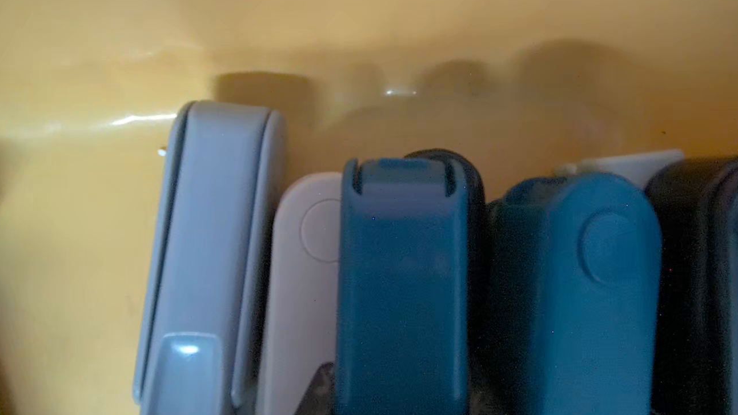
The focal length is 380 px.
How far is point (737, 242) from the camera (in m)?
0.080
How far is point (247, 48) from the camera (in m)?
0.110
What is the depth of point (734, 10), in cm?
9.4
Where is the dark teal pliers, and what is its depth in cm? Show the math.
Pixel: (402, 273)
Opposite edges: (337, 320), (468, 326)
Apparent size = sqrt((468 - 337)^2 + (326 - 320)^2) = 131 px
Physical size: about 2.6 cm
Depth = focal length * physical size / apparent size = 380 * 2.6 / 131 = 7.5 cm
